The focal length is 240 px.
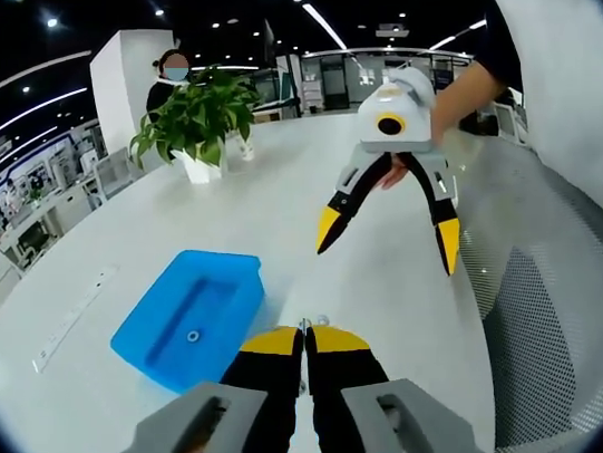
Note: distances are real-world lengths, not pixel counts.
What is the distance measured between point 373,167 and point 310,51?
243.49 inches

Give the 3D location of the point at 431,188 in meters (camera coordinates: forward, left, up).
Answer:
(0.196, -0.123, 0.036)

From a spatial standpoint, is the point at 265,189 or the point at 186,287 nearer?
the point at 186,287

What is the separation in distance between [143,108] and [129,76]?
522mm

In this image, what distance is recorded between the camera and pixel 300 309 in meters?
0.250

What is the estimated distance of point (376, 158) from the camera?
0.240 metres

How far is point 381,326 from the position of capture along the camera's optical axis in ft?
0.701

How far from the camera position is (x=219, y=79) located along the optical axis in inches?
21.11

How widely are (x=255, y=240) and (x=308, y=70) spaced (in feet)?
19.868

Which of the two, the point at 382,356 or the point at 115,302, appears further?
the point at 115,302

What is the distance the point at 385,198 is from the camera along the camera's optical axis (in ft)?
1.411

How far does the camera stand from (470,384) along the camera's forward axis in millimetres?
132

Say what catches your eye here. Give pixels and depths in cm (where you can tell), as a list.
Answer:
- potted plant (195, 119): 47.8 cm
- mesh chair (544, 319)

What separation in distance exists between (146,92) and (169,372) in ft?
11.187

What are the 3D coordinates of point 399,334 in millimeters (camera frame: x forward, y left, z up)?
(201, -96, -107)

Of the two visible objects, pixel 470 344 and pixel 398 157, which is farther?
pixel 398 157

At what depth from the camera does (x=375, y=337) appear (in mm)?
205

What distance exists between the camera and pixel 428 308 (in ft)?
0.711
